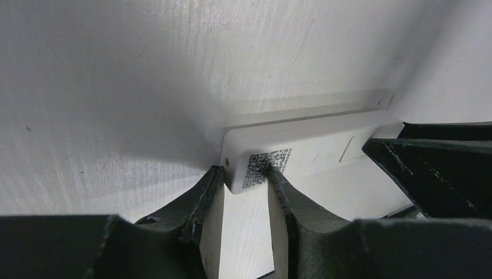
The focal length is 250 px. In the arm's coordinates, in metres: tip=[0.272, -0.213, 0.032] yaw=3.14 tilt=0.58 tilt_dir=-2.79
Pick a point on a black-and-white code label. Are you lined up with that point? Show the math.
Black-and-white code label: at (275, 158)
Going straight down, the gripper lands at: (247, 173)
Error right in the image ≈ 0.017 m
Error up in the image ≈ 0.007 m
Image right, in the arm's axes = (cos(yaw), sin(yaw)) = (cos(3.14), sin(3.14)) = (-1.000, 0.002)
Image up, in the arm's axes = (-sin(yaw), cos(yaw)) = (-0.002, -1.000)
Move = error right × image right + error up × image up = 0.017 × (-1.000, 0.002) + 0.007 × (-0.002, -1.000) = (-0.017, -0.007) m
New position = tip + move = (0.272, -0.213) + (-0.017, -0.007) = (0.255, -0.220) m
Length of the move = √((-0.017)² + (-0.007)²) = 0.018 m
Lined up (within 0.02 m)? 0.018 < 0.02, so yes
